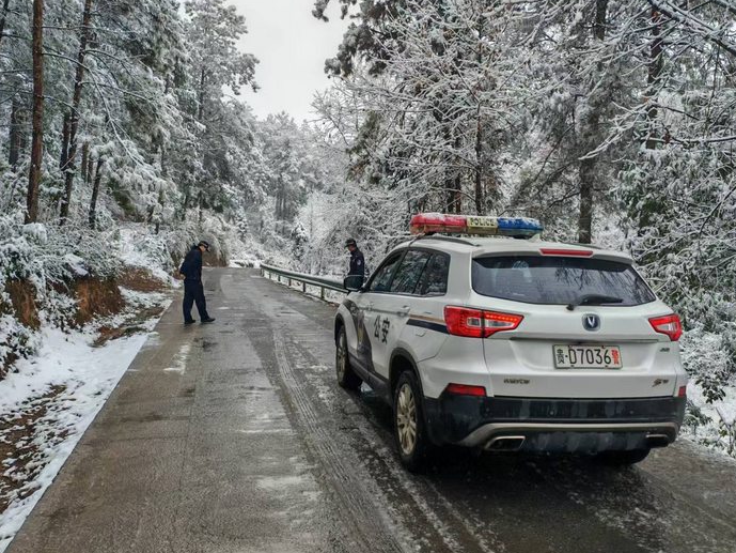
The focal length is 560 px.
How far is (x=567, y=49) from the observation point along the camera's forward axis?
13598mm

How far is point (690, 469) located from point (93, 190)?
17340mm

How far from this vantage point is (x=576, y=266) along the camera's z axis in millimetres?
4127

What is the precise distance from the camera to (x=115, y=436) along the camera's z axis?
17.5 ft

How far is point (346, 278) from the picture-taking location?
6.55m

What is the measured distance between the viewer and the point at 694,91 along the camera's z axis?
8600 mm

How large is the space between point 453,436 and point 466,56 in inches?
400

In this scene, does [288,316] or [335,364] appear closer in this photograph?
[335,364]

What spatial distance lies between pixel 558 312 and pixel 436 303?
2.87 ft

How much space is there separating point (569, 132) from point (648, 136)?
21.8ft

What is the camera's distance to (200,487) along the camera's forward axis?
4.20 m

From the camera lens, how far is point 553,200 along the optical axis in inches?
583

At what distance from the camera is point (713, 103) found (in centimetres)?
808

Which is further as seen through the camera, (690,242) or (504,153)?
(504,153)

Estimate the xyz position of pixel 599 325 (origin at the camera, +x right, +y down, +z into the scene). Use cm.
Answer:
(155, 33, 380)

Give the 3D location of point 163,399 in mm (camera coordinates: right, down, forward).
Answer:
(-2421, 1458, 6632)

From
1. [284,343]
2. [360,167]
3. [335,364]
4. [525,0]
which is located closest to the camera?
[525,0]

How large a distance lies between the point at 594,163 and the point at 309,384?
10149mm

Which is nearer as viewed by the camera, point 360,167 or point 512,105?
point 512,105

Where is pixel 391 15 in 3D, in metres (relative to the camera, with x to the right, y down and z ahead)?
(0.61, -6.77, 14.71)

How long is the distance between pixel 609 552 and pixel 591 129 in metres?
12.2

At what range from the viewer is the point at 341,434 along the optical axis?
5.37 meters

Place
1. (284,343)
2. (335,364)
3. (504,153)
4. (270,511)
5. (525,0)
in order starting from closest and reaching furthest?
1. (270,511)
2. (525,0)
3. (335,364)
4. (284,343)
5. (504,153)
